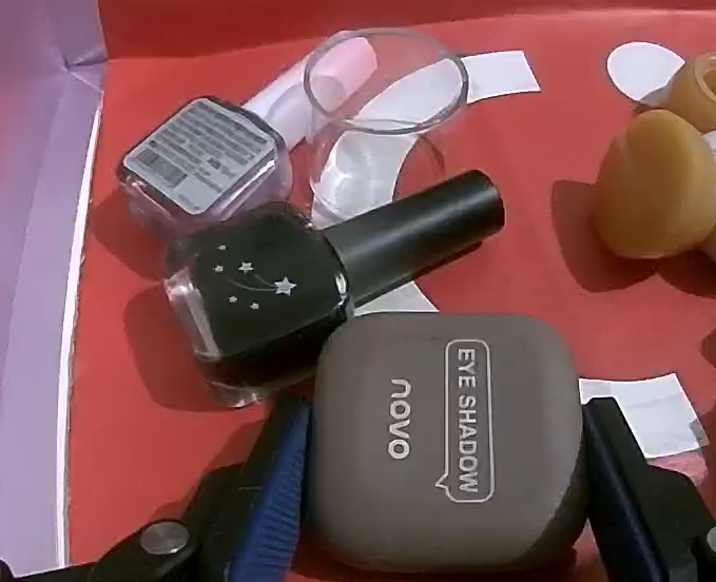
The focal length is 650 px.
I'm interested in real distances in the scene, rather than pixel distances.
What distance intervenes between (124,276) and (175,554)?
3.57 inches

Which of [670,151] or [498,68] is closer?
[670,151]

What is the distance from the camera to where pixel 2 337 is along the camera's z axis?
0.140m

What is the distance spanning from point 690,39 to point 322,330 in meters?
0.179

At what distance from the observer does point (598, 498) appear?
97 millimetres

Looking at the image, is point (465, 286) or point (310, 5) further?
point (310, 5)

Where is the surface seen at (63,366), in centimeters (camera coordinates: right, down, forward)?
(-6.8, 1.8, 13.9)

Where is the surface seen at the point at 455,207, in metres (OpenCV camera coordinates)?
(0.022, -0.019, 0.145)

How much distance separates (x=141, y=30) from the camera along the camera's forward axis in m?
0.189

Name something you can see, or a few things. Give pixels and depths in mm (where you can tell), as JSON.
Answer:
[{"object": "small clear jar", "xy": [207, 167]}, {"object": "black nail polish bottle", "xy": [291, 293], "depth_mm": 128}, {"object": "brown eye shadow case", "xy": [444, 441], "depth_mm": 106}, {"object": "clear cup", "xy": [386, 103]}]

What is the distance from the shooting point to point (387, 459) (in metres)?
0.105

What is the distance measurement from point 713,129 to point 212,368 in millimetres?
151

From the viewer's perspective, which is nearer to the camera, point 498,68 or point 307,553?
point 307,553

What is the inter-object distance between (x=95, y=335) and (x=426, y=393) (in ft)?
0.265

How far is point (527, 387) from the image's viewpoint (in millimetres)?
111

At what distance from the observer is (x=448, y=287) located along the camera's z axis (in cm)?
15.2

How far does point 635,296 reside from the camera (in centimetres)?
14.9

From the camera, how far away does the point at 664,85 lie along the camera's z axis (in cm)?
19.2
